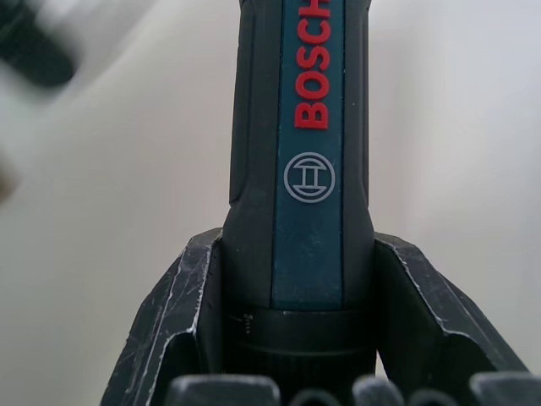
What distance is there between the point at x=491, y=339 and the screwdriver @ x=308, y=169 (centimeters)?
4.6
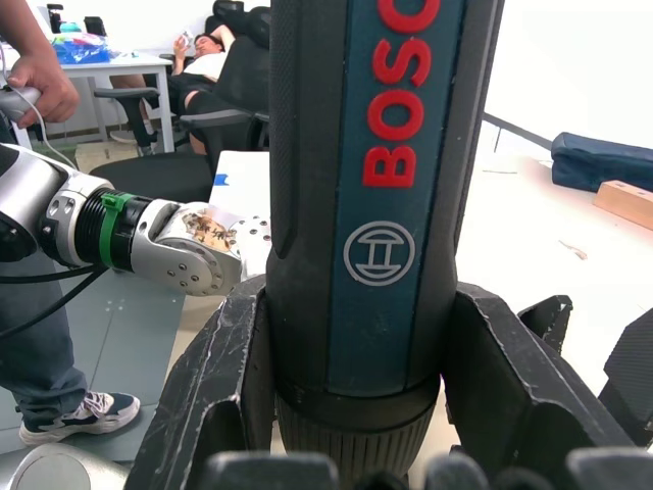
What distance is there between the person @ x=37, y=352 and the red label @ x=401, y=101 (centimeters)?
95.7
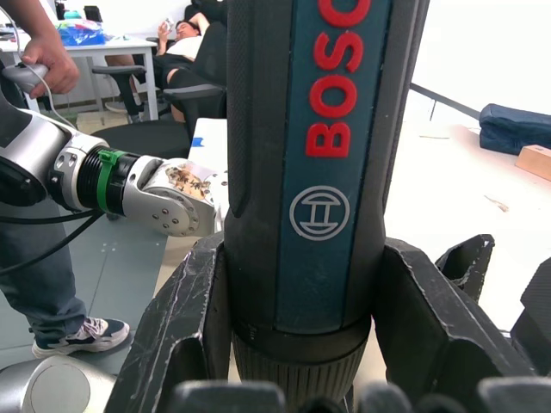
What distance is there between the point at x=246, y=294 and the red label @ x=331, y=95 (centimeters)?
4.6
